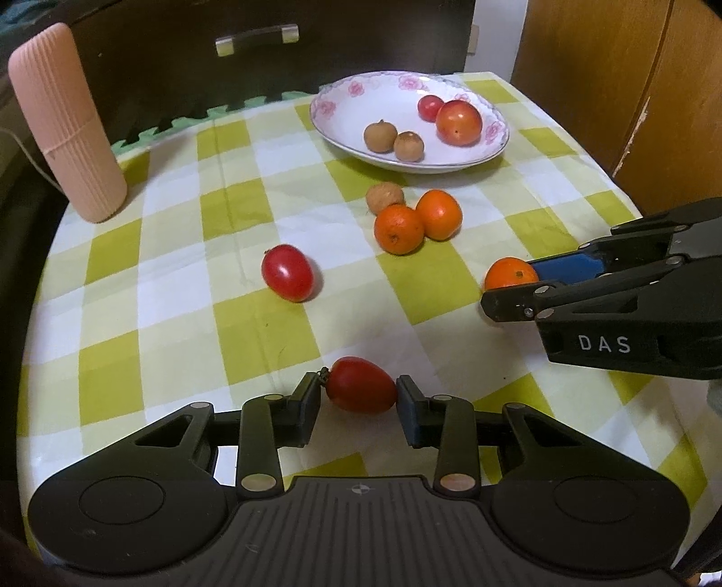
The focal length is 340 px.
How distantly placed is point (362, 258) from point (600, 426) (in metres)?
0.197

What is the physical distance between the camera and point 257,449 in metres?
0.074

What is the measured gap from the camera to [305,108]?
0.327m

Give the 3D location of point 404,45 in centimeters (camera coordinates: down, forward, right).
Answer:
(-33.0, 33.4, 5.6)

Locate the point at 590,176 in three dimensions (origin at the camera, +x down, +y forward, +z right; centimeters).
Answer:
(-14.1, 28.8, 25.2)

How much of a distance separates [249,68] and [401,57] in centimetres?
19.3

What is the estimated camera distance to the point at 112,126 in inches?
11.40

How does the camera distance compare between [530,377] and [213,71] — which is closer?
[530,377]

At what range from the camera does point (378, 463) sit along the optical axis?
15.9 centimetres

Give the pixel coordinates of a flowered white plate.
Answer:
[356,113]

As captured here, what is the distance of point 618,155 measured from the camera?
21.52 inches

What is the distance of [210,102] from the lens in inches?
12.82

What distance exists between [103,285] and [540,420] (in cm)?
28.4

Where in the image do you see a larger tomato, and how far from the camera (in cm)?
(458,123), 25.9 cm

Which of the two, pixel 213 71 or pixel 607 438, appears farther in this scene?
pixel 213 71

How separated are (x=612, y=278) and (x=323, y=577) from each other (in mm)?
128

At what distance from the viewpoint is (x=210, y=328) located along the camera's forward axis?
0.638ft

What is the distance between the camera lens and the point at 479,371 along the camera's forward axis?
0.614ft

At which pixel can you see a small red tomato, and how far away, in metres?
[429, 108], 0.291 metres

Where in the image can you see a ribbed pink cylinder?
[62, 121]

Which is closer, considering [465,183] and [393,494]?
[393,494]

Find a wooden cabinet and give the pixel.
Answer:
[632,81]

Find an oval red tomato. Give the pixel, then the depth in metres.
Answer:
(361, 384), 0.143 metres
